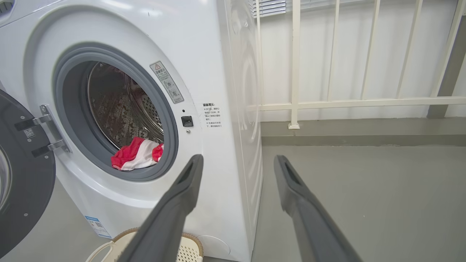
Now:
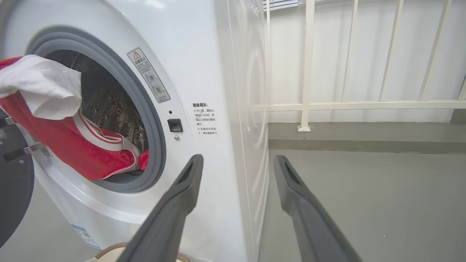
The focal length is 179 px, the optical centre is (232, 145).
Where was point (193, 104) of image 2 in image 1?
[203, 104]
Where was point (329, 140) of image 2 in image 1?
[317, 136]
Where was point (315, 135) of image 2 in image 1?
[304, 131]
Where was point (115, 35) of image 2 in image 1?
[140, 51]
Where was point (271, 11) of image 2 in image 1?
[261, 18]
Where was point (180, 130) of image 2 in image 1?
[191, 125]
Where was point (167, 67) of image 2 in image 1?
[183, 76]
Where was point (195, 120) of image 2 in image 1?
[205, 116]
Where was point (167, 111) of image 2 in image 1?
[181, 110]
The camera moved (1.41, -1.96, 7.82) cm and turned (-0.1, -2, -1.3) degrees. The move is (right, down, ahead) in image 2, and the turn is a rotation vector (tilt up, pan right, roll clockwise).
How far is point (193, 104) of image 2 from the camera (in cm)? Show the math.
Same point in image 1: (203, 104)
Lens distortion: small
With the camera's turn undone = (203, 104) rotated by (0.1, 2, 1.3) degrees = (210, 103)
Disparity in x = 210 - 193 = 17 px
Pixels from centre = 210 - 232 = -22 px
Depth = (focal length × move right - pixels from centre × move ahead) / disparity = (179 × 1.41 - (-22) × 7.82) / 17 = (252.39 - (-172.04)) / 17 = 424.43 / 17 = 25.0 cm
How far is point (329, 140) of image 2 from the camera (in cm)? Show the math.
Same point in image 1: (317, 136)
Lens distortion: small
With the camera's turn undone = (317, 136) rotated by (0.1, 2, 1.3) degrees = (325, 138)
Disparity in x = 325 - 329 = -4 px, too small to triangulate
Estimated depth ≈ 103.8 cm
